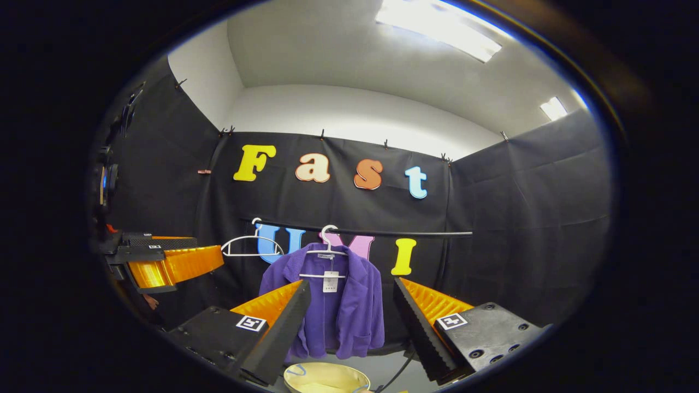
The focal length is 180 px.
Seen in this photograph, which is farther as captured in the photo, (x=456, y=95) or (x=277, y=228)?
(x=456, y=95)

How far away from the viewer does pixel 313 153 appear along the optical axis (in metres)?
1.119

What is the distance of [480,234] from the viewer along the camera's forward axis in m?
0.896

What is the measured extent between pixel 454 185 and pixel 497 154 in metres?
0.485

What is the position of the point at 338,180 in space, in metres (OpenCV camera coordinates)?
(-0.081, -0.142, 1.091)

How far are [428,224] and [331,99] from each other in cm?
184.8

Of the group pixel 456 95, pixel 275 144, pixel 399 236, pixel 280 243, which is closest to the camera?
pixel 399 236

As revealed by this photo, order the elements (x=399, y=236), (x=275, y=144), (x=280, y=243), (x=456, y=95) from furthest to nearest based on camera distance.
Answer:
(x=456, y=95) > (x=275, y=144) > (x=280, y=243) > (x=399, y=236)

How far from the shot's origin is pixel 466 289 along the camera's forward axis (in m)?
0.799

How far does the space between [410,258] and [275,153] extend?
3.878 feet

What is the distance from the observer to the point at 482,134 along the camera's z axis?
7.158 feet

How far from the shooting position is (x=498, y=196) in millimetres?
859

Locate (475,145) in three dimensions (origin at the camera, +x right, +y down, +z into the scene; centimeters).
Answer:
(187.1, -93.4, 201.6)

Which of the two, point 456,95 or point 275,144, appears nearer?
point 275,144

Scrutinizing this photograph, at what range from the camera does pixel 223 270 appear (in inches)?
32.71

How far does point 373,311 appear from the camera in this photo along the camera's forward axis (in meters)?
0.463

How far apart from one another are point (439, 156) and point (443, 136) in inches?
31.56

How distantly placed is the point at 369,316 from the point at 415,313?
0.474 m

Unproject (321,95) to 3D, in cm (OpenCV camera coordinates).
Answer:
(-36.5, -146.4, 176.7)

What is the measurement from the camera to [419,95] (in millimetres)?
1915

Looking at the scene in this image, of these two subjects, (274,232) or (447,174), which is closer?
(274,232)

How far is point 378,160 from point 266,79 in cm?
208.5

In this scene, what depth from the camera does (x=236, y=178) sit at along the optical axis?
0.956 meters
